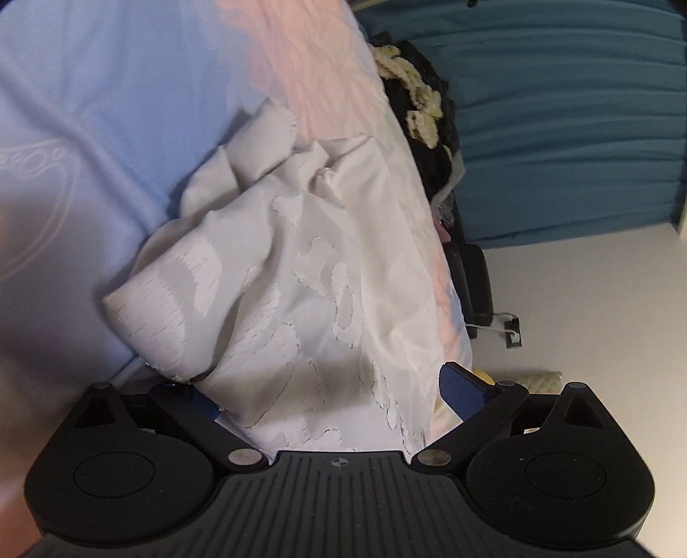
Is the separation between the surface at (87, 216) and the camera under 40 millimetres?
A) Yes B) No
B)
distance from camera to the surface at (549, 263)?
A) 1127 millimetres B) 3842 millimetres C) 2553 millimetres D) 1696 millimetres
D)
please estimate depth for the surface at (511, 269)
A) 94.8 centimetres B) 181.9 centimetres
B)
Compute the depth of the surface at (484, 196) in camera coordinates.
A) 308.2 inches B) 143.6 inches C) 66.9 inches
C)
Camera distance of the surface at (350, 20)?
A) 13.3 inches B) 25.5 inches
A)
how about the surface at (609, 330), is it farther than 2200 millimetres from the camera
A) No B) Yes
A)
